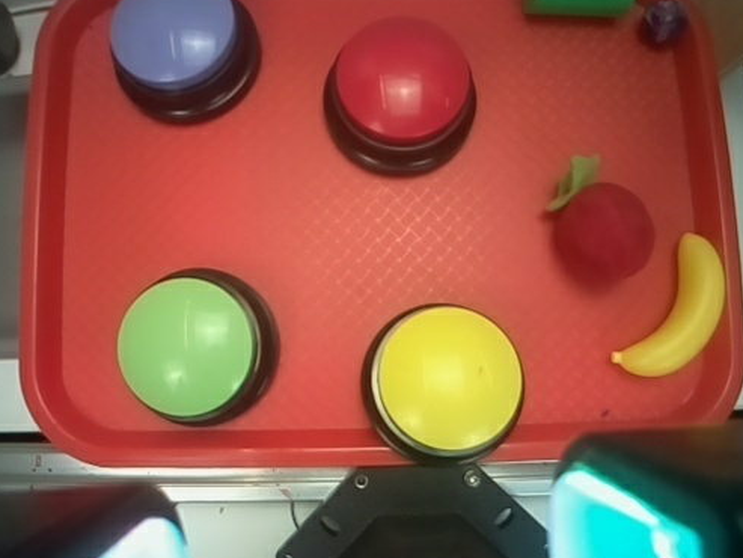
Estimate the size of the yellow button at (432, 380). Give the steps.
Actual size: about 7.5 cm
Edges: (371, 380), (522, 380)
Size in the image = 522 - 371 = 151 px
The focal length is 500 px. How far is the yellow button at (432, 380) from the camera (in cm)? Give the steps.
Depth = focal length * actual size / size in the image = 500 * 7.5 / 151 = 24.8 cm
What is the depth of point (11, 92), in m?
0.292
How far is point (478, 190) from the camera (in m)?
0.290
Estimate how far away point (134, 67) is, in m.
0.262
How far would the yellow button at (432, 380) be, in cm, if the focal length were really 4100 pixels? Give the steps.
Depth = focal length * actual size / size in the image = 4100 * 7.5 / 151 = 203.6 cm
